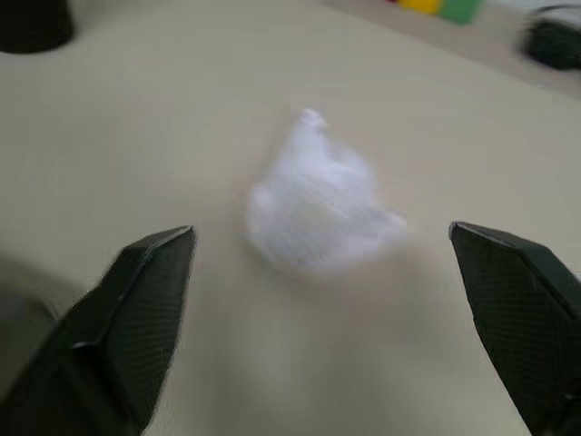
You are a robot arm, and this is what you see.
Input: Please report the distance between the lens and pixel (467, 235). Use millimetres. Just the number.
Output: 93
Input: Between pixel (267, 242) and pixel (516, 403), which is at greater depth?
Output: pixel (267, 242)
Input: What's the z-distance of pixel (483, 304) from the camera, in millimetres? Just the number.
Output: 84
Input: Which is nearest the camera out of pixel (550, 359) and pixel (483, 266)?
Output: pixel (550, 359)
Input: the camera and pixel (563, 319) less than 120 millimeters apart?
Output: yes
